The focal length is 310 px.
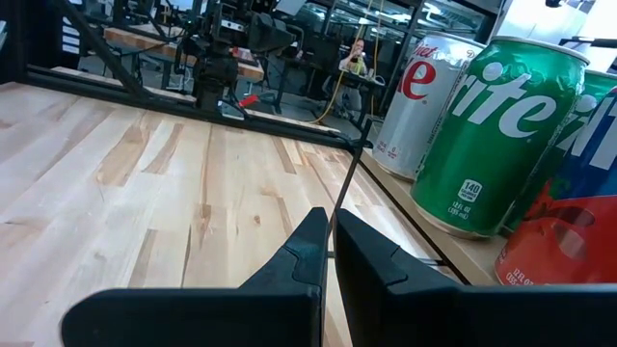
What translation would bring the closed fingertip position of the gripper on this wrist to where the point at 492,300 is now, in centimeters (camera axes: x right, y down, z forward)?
(1.0, -0.4, -7.5)

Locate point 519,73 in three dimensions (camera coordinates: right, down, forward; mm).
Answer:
(120, -55, 175)

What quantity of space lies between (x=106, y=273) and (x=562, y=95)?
34.7 cm

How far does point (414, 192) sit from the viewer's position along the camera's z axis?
0.24 m

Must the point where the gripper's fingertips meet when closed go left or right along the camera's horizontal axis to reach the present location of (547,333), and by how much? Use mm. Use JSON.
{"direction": "right", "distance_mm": 17}

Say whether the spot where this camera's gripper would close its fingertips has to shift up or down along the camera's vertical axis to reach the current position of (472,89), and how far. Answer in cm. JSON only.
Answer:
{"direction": "up", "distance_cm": 7.0}

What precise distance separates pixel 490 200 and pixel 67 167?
437 mm

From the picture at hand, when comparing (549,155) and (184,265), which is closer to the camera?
(549,155)

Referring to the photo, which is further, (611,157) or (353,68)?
(353,68)

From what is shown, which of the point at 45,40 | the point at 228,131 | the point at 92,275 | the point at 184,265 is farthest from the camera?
the point at 45,40

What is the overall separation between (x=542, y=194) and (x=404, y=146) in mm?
122

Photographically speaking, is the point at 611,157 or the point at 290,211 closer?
the point at 611,157

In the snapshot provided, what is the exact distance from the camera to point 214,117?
690mm

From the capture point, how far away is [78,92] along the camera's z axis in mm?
611

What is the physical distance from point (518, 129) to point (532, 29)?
5003 mm

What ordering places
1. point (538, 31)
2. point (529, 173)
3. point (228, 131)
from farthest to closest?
point (538, 31), point (228, 131), point (529, 173)

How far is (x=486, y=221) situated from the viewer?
208 mm

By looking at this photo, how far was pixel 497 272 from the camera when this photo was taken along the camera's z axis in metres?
0.18

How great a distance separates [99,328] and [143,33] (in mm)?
2025

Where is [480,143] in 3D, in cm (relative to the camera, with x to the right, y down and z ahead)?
(10.8, -1.7, 19.3)

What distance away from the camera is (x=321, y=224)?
89 millimetres

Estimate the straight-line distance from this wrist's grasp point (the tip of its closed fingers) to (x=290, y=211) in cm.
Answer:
32.1

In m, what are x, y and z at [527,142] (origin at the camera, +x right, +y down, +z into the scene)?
(0.131, -0.017, 0.184)

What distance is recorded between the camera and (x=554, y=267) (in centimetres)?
13.8

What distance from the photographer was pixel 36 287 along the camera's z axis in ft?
0.77

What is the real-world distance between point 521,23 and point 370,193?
4.79m

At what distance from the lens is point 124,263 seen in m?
0.28
